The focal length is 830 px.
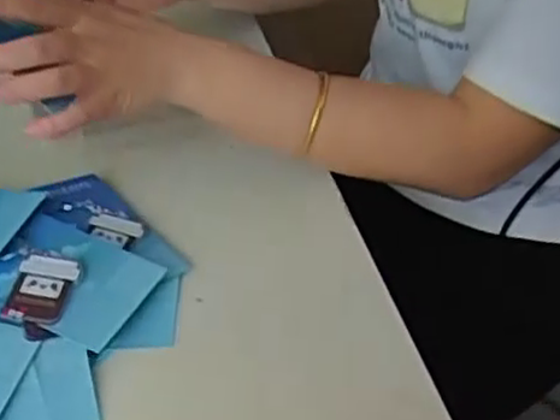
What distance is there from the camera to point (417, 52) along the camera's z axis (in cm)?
75.7

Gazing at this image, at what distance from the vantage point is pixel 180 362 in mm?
505

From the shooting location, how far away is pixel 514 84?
2.115 feet

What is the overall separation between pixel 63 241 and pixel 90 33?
5.59 inches

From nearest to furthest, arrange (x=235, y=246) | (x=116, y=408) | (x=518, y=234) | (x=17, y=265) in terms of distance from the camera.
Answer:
(x=116, y=408) < (x=17, y=265) < (x=235, y=246) < (x=518, y=234)

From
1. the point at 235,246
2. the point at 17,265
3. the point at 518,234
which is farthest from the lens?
the point at 518,234

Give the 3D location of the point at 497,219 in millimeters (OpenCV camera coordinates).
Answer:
(199, 9, 770)

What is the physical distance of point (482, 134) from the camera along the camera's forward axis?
635 mm

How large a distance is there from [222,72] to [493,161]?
0.722ft

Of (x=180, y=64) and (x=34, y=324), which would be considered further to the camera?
(x=180, y=64)

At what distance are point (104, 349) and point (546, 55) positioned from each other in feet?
1.29

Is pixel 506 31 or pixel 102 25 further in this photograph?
pixel 506 31

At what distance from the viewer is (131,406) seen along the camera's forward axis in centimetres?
47.6

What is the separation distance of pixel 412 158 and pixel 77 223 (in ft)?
0.85

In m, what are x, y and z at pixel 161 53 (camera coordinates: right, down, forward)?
(-0.083, -0.111, 0.582)

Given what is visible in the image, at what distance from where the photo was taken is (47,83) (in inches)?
19.90

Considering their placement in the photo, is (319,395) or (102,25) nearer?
(319,395)

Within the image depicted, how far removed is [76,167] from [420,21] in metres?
0.32

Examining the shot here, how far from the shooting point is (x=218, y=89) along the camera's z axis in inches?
23.96

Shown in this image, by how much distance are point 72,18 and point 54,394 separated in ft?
0.79

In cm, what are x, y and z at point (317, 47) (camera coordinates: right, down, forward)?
(4.5, -19.7, 100.8)

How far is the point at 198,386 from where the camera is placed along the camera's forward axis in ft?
1.60

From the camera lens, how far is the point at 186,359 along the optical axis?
50.9 centimetres
